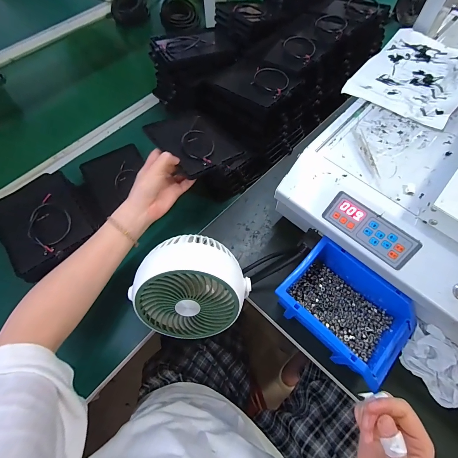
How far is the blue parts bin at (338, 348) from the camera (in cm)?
37.2
